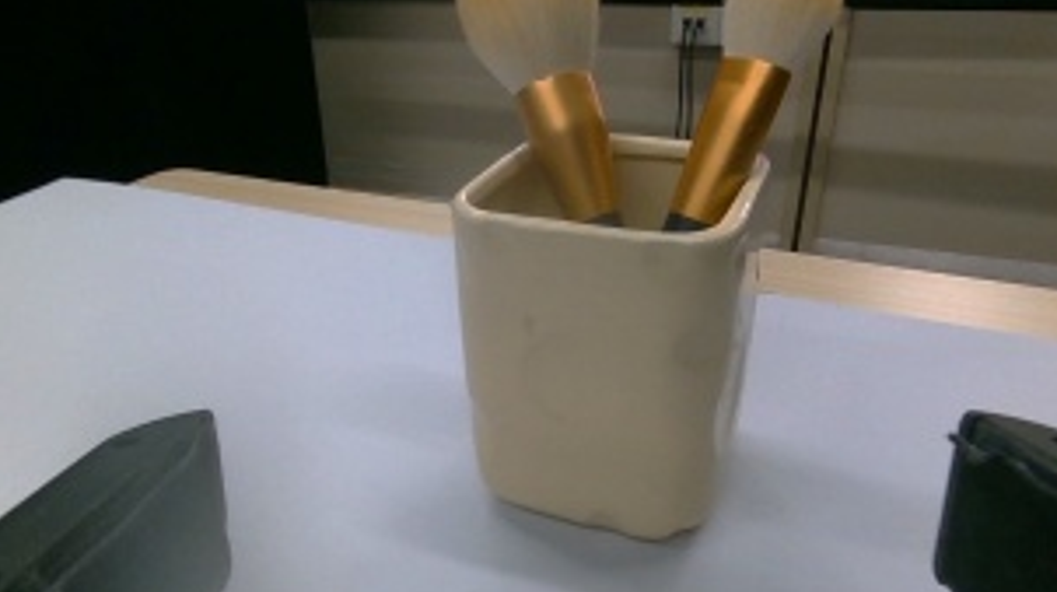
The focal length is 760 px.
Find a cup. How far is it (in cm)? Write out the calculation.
Location: (603, 310)
Edge pixels: (463, 321), (742, 346)
Apparent span = sqrt((742 - 463)**2 + (346 - 321)**2) = 280 px
Physical span ~ 8.0 cm
Depth = focal length * physical span / apparent span = 760 * 8.0 / 280 = 21.7 cm
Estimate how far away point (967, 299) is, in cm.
41.5
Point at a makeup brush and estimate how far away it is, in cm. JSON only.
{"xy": [526, 8], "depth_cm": 22.4}
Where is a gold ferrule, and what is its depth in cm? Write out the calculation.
Location: (561, 117)
Edge pixels: (538, 160), (608, 139)
Apparent span = sqrt((608 - 538)**2 + (160 - 139)**2) = 73 px
Physical span ~ 2.3 cm
Depth = focal length * physical span / apparent span = 760 * 2.3 / 73 = 23.9 cm
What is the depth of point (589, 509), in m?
0.245
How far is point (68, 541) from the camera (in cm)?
6.3
